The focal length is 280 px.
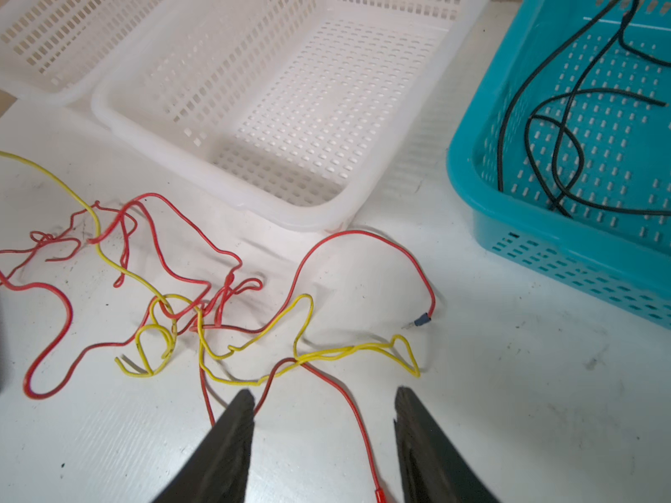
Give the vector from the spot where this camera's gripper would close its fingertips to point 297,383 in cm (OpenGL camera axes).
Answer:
(-2.5, -4.8, -12.7)

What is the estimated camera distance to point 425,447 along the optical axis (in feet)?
0.23

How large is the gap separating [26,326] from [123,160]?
0.655 ft

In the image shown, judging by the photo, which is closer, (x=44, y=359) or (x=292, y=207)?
(x=292, y=207)

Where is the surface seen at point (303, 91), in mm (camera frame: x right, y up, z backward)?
(-38, 180, -332)

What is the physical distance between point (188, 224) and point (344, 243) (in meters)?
0.17

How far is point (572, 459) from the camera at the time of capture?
0.18m

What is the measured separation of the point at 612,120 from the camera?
260 millimetres

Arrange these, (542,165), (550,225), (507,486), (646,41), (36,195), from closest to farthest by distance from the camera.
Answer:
(550,225), (507,486), (542,165), (646,41), (36,195)

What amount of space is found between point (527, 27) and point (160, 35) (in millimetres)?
295

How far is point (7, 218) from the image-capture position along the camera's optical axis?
1.125 feet

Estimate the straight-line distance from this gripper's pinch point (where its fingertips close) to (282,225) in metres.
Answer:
0.09

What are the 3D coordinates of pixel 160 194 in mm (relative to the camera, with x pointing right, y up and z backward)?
(-203, 62, -317)

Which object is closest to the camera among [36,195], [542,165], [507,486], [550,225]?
[550,225]

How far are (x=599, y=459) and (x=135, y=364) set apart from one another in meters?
0.35

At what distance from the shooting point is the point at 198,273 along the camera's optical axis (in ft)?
0.89

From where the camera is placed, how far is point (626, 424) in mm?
186

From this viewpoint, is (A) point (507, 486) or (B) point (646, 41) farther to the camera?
(B) point (646, 41)

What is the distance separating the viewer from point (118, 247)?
29.9 centimetres

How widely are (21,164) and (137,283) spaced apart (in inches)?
11.92

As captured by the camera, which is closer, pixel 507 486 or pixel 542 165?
pixel 507 486

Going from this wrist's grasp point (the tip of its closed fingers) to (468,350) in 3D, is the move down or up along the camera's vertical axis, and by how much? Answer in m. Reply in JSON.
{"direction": "down", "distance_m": 0.020}

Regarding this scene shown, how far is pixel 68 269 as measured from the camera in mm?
298

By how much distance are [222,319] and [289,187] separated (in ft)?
0.44

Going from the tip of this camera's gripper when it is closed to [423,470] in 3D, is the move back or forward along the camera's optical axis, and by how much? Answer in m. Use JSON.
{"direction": "back", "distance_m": 0.024}

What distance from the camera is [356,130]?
0.30 m

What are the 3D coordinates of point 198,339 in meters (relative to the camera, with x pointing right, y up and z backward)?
(-0.122, -0.073, -0.247)
